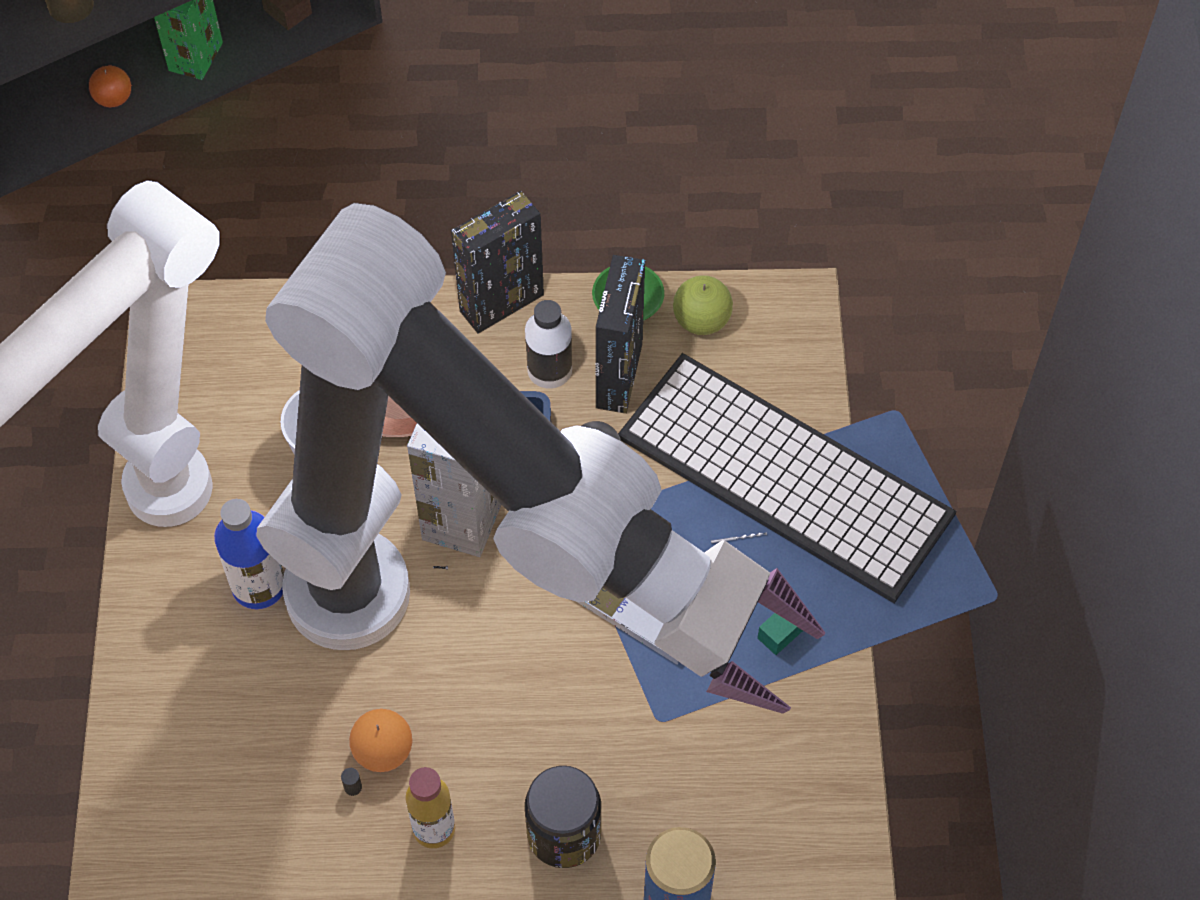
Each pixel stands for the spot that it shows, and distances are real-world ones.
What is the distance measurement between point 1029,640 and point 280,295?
56.06 inches

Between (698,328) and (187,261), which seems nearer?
(187,261)

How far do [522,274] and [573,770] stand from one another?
61.1 centimetres

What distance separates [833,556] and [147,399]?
73.9 cm

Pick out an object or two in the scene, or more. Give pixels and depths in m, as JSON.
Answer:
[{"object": "keyboard", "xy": [788, 477], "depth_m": 2.313}, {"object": "bottle", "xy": [430, 808], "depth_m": 2.036}]

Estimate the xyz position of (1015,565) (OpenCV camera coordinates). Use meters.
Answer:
(0.559, 0.155, 2.842)

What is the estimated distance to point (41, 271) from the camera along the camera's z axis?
349.9cm

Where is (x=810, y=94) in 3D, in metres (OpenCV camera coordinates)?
(0.367, -0.619, 3.683)

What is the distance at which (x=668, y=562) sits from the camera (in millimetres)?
1763

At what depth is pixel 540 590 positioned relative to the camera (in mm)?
2265

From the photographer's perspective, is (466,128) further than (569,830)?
Yes

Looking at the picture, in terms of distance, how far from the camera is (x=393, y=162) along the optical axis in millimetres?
3610

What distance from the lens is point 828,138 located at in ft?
11.93

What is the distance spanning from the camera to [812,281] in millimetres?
2462

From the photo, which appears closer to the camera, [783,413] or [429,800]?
[429,800]

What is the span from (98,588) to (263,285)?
3.047 feet

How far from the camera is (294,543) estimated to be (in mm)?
2054

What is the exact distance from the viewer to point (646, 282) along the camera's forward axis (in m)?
2.45
